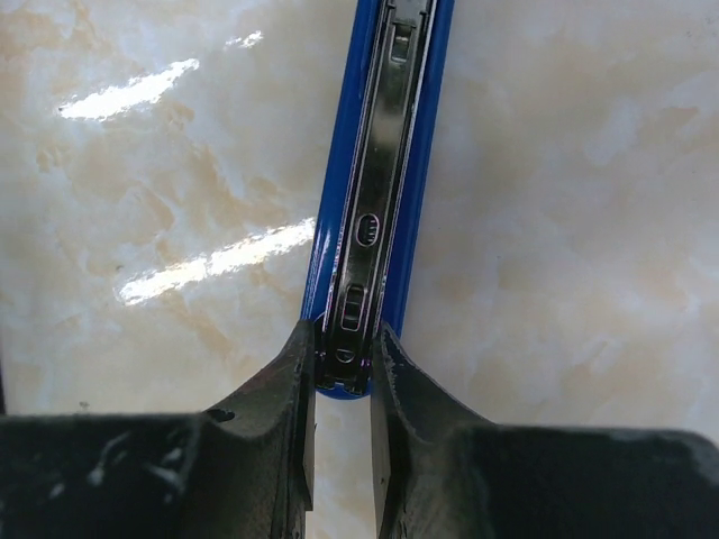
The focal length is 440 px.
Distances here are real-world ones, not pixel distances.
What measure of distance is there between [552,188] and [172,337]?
0.487ft

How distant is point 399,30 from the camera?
0.14 metres

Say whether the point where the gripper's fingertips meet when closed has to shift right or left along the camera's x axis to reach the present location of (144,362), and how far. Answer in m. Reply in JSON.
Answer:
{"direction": "left", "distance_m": 0.076}

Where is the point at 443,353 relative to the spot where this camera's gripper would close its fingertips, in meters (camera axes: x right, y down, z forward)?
(0.035, 0.009, 0.014)

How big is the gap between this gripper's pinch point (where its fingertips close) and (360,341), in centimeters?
1.2

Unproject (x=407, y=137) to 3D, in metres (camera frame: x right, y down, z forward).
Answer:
(0.015, -0.043, 0.141)

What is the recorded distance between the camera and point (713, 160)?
156 mm

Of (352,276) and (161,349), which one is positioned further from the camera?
(161,349)

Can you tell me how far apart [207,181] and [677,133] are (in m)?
0.17

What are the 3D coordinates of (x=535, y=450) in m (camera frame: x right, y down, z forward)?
(0.013, 0.013, 0.033)

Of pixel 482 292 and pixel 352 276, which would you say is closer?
pixel 352 276

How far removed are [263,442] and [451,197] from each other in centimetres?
13.1

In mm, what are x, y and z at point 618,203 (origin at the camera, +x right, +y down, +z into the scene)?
(94, -25, 158)

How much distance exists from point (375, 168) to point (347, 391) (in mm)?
71

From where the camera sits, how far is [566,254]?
0.16m

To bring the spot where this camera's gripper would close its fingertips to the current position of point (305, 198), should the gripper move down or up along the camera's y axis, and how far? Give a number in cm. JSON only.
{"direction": "up", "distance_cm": 4.7}

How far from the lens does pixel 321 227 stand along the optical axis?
5.76 inches

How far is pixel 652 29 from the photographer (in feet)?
0.50

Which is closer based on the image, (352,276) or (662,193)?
(352,276)

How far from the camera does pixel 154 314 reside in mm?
161

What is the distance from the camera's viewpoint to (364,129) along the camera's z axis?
140 mm

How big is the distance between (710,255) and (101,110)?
0.741 ft

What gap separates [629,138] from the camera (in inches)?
6.13

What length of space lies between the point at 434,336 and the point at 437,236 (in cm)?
3.7

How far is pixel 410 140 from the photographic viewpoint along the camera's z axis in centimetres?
14.2
